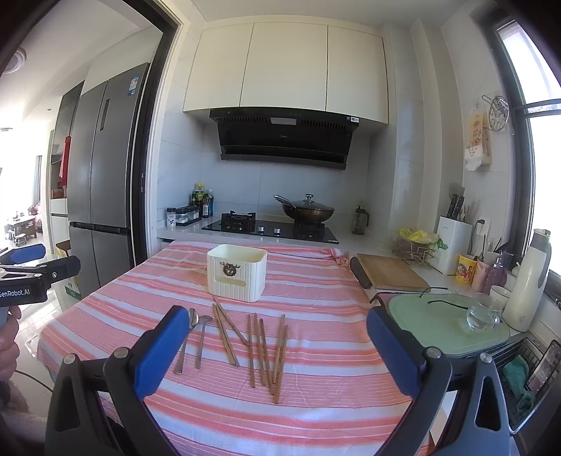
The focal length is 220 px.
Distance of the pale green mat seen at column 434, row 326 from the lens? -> 38.0 centimeters
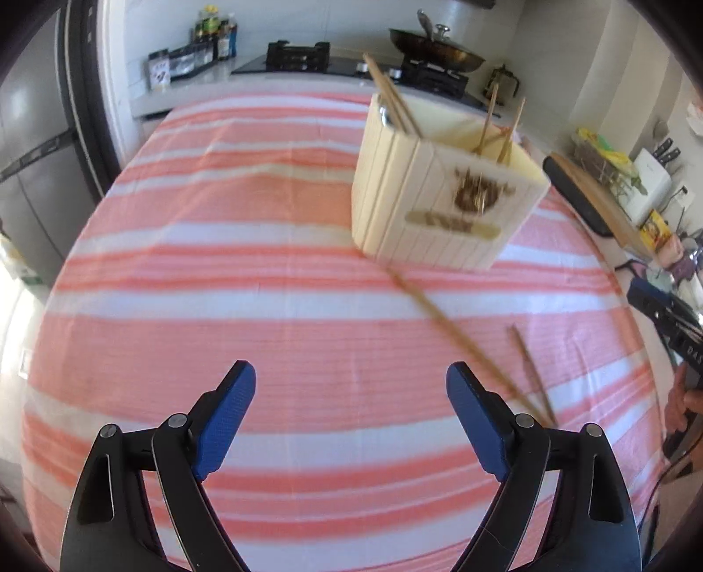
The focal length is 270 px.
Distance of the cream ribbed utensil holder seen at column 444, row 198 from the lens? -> 19.2 centimeters
